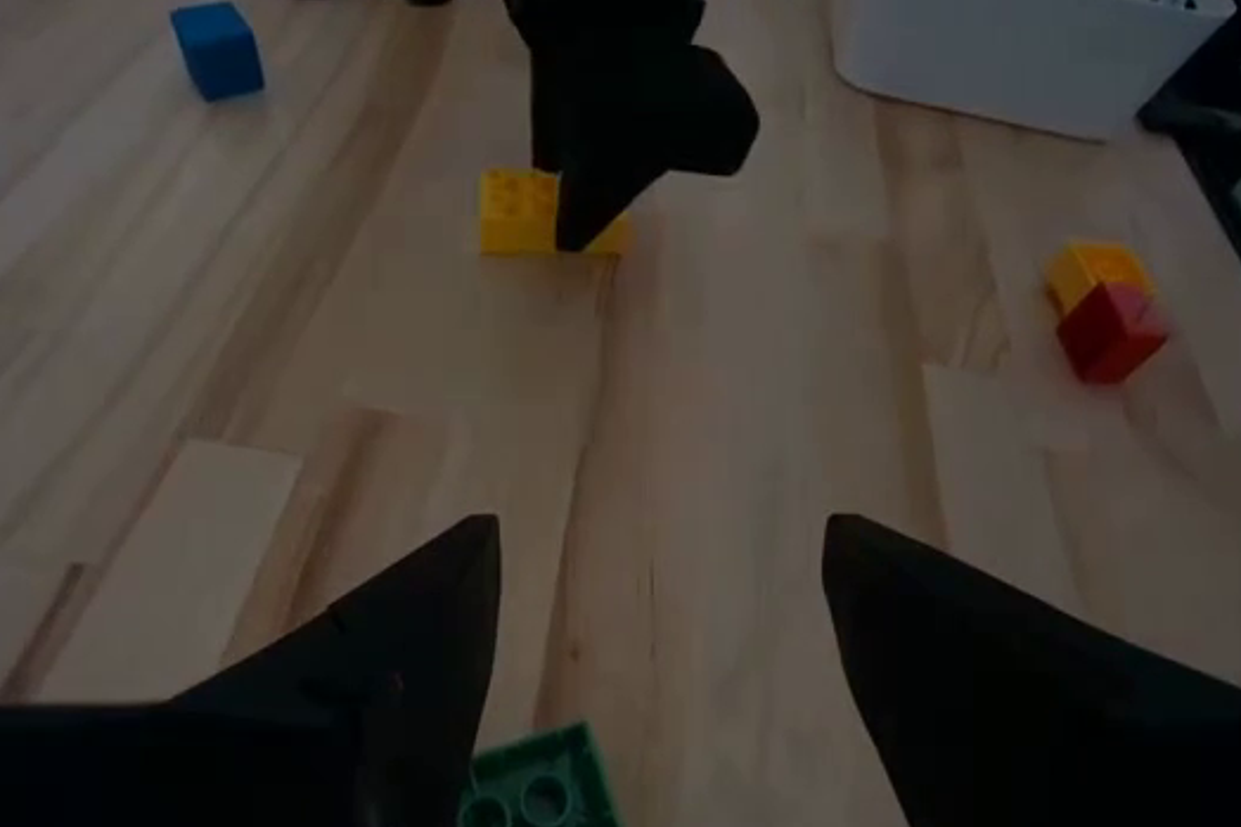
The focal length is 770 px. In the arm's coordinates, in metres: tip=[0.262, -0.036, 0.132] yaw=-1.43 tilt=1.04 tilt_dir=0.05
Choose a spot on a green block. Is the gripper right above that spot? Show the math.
Green block: pixel (538, 797)
Going straight down, the gripper lands at: (568, 774)
Gap right in the image ~ -0.007 m
Gap up in the image ~ -0.005 m
Image right, in the arm's axes = (cos(yaw), sin(yaw)) = (cos(-1.43), sin(-1.43)) = (0.140, -0.990)
Image up, in the arm's axes = (-sin(yaw), cos(yaw)) = (0.990, 0.140)
Move = gap right * image right + gap up * image up = -0.007 * (0.140, -0.990) + (-0.005) * (0.990, 0.140) = (-0.006, 0.006) m
Target = tip + move = (0.262, -0.036) + (-0.006, 0.006) = (0.256, -0.030) m
Distance to move = sqrt((-0.006)**2 + 0.006**2) = 0.008 m
Lined up (within 0.02 m)? 0.008 < 0.02, so yes
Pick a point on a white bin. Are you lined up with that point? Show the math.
White bin: pixel (1038, 58)
Going straight down, the gripper lands at: (568, 774)
Gap right in the image ~ 0.244 m
Gap up in the image ~ 0.370 m
Image right, in the arm's axes = (cos(yaw), sin(yaw)) = (cos(-1.43), sin(-1.43)) = (0.140, -0.990)
Image up, in the arm's axes = (-sin(yaw), cos(yaw)) = (0.990, 0.140)
Move = gap right * image right + gap up * image up = 0.244 * (0.140, -0.990) + 0.370 * (0.990, 0.140) = (0.400, -0.190) m
Target = tip + move = (0.262, -0.036) + (0.400, -0.190) = (0.662, -0.226) m
Distance to move = sqrt(0.400**2 + (-0.190)**2) = 0.443 m
Lined up (within 0.02 m)? 0.443 >= 0.02, so no
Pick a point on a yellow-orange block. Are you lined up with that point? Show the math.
Yellow-orange block: pixel (1092, 264)
Going straight down, the gripper lands at: (568, 774)
Gap right in the image ~ 0.235 m
Gap up in the image ~ 0.227 m
Image right, in the arm's axes = (cos(yaw), sin(yaw)) = (cos(-1.43), sin(-1.43)) = (0.140, -0.990)
Image up, in the arm's axes = (-sin(yaw), cos(yaw)) = (0.990, 0.140)
Move = gap right * image right + gap up * image up = 0.235 * (0.140, -0.990) + 0.227 * (0.990, 0.140) = (0.258, -0.201) m
Target = tip + move = (0.262, -0.036) + (0.258, -0.201) = (0.520, -0.237) m
Distance to move = sqrt(0.258**2 + (-0.201)**2) = 0.327 m
Lined up (within 0.02 m)? 0.327 >= 0.02, so no
